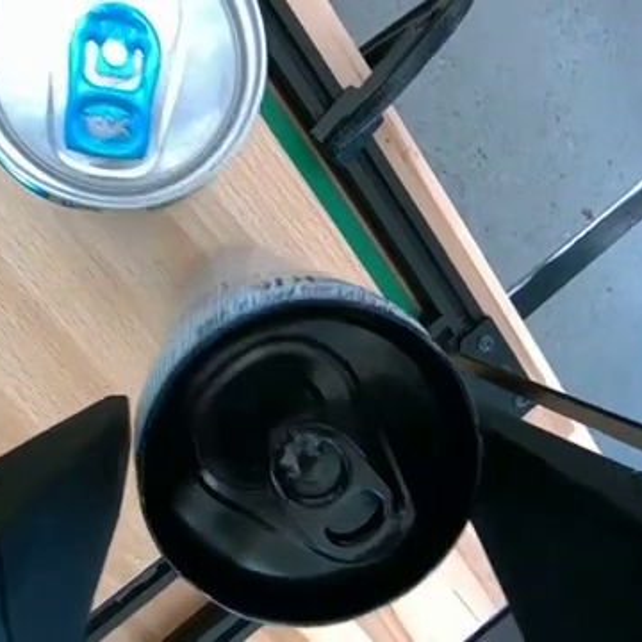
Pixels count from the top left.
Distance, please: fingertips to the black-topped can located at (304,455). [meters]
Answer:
0.024 m
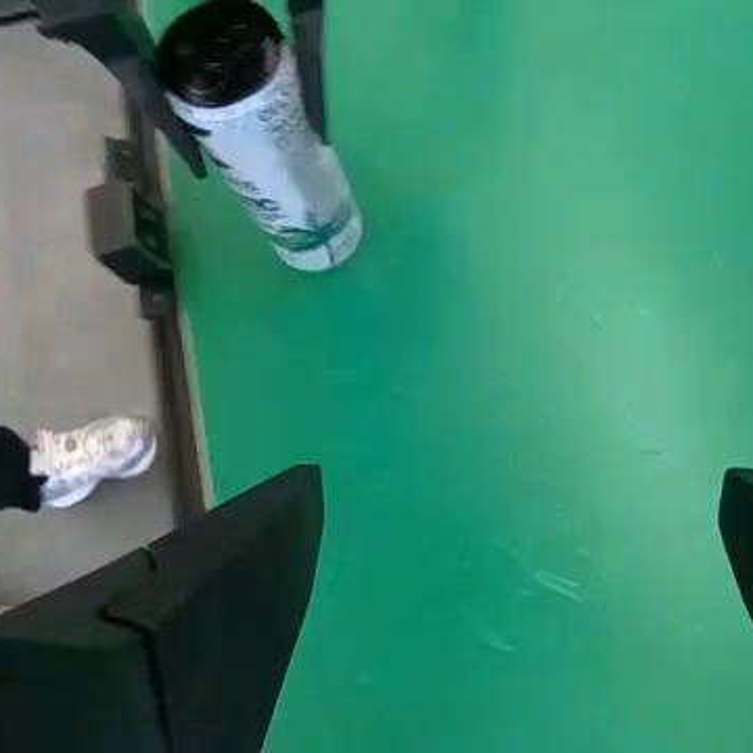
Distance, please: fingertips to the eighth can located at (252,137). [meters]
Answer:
0.249 m
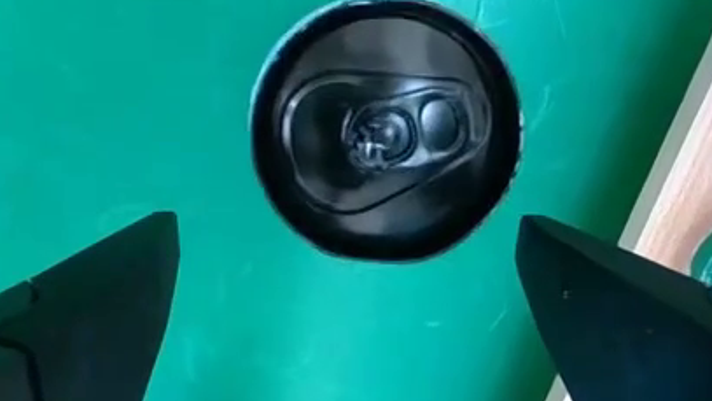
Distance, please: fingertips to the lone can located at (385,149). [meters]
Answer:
0.020 m
